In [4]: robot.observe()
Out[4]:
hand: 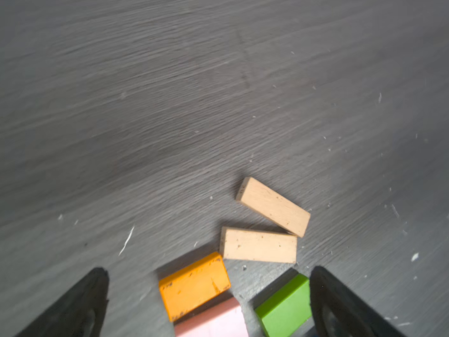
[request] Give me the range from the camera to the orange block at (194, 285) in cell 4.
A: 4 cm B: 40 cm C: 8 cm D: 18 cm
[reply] D
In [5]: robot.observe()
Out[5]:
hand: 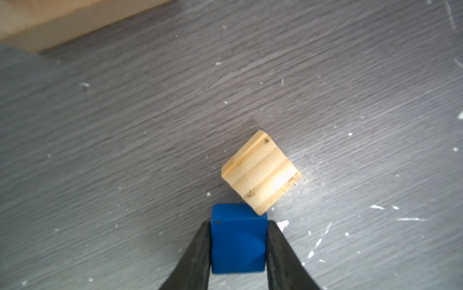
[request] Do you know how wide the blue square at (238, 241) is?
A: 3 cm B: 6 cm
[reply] A
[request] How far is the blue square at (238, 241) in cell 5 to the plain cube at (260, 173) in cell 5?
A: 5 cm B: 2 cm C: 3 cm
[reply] C
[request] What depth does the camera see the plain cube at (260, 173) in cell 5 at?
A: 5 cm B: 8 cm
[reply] B
